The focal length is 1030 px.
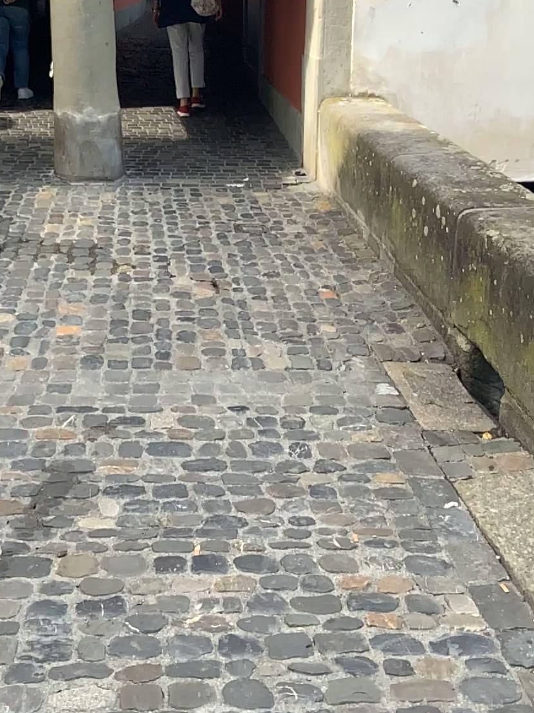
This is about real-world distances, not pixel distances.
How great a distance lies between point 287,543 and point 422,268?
2039mm

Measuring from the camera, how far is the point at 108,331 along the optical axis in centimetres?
419

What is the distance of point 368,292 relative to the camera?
16.0 feet

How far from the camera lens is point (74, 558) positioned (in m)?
2.75

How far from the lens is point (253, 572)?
108 inches

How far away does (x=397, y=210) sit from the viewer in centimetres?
481

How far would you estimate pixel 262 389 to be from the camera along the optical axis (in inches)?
150

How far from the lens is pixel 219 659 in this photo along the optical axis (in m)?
2.41

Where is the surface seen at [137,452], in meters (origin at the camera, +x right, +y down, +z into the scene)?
(-0.41, 0.30, 3.31)

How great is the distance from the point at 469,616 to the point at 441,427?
1.09m

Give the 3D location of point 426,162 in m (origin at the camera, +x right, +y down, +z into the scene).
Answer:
(0.71, -0.86, 4.52)

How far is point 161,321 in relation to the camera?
430 centimetres

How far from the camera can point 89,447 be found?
3.32m

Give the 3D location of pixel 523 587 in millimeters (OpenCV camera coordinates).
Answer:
(660, 591, 2708)
